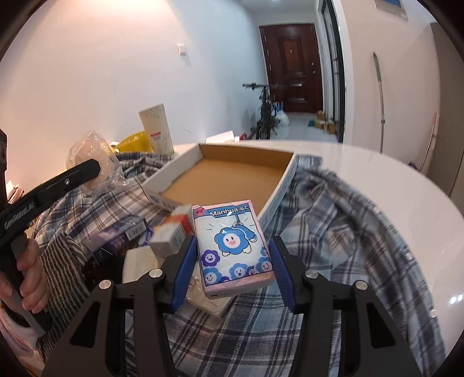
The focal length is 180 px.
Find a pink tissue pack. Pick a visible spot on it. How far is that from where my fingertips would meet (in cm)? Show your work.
Where the fingertips would meet: pixel (232, 242), depth ~ 12.9 cm
Pink tissue pack: pixel (235, 265), depth ~ 10.4 cm
Ahead = object depth - fingertip depth = 10.4 - 12.9 = -2.5 cm
Right of the fingertips ~ 0.2 cm
Down from the fingertips ~ 0.8 cm
Total distance = sqrt(ahead**2 + right**2 + down**2) = sqrt((-2.5)**2 + 0.2**2 + 0.8**2) = 2.6 cm
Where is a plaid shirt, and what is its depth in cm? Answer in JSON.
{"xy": [326, 224], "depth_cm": 20.3}
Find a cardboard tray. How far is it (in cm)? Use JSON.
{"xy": [210, 174], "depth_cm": 37.0}
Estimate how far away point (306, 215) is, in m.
0.217
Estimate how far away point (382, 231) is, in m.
0.154
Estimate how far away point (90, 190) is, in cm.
14.0
